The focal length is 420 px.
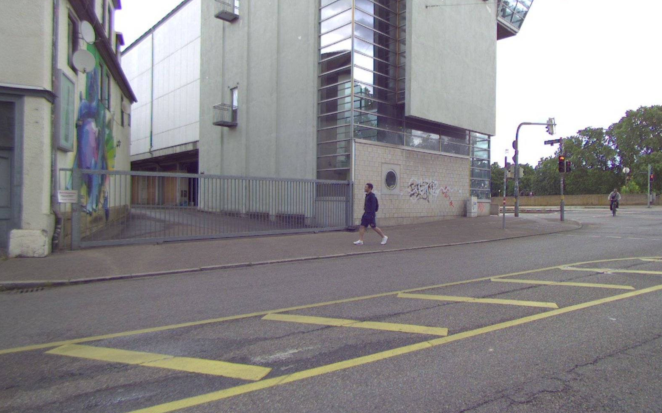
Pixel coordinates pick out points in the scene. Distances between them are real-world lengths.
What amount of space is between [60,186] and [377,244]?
8329 millimetres

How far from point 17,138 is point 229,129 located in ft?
51.3

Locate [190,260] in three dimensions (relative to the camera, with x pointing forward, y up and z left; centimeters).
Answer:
(944, -115, 311)

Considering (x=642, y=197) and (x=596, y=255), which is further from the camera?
(x=642, y=197)

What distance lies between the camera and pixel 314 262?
918 centimetres

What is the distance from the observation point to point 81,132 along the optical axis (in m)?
13.7

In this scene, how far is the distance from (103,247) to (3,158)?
9.30 feet

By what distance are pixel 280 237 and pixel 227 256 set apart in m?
3.63

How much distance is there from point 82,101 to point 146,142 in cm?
2798

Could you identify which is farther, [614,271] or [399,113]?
[399,113]

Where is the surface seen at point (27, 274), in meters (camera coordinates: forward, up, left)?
(7.88, -1.18, 5.48)

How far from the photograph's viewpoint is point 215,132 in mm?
26118

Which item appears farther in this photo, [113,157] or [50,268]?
[113,157]

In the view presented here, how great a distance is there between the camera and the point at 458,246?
11.5 m

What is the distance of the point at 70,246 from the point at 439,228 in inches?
478

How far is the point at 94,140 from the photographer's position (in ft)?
51.3

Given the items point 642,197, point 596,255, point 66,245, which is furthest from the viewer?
point 642,197

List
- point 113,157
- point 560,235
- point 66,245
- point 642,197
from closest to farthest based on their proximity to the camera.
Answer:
point 66,245 < point 560,235 < point 113,157 < point 642,197

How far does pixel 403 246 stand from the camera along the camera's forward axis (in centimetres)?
1203

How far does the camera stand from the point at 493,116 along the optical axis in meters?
23.6

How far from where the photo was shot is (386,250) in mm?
11203

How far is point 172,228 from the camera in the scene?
15.4 metres

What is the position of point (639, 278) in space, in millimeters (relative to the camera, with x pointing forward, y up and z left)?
(6816, -1171, -5231)
